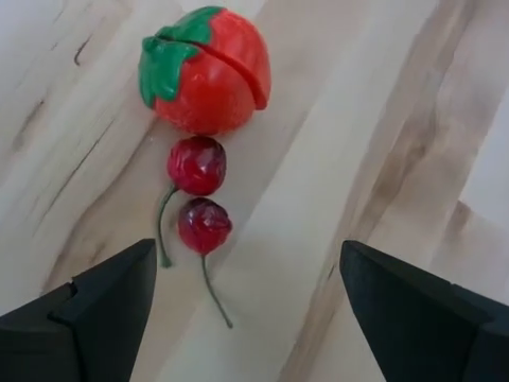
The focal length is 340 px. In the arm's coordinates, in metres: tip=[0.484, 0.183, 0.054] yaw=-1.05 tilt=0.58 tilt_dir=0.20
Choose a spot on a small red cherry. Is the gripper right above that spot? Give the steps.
Small red cherry: at (206, 226)
Going straight down, the gripper lands at: (227, 256)
Error right in the picture: about -0.012 m
Error up in the picture: about 0.010 m
Picture right, in the arm's axes = (cos(yaw), sin(yaw)) = (cos(-1.05), sin(-1.05)) = (0.498, -0.867)
Picture up, in the arm's axes = (-sin(yaw), cos(yaw)) = (0.867, 0.498)
Move = error right * picture right + error up * picture up = -0.012 * (0.498, -0.867) + 0.010 * (0.867, 0.498) = (0.003, 0.015) m
New position = tip + move = (0.484, 0.183) + (0.003, 0.015) = (0.487, 0.198) m
Length of the move = sqrt(0.003^2 + 0.015^2) = 0.015 m
Lined up (within 0.02 m)? 0.015 < 0.02, so yes
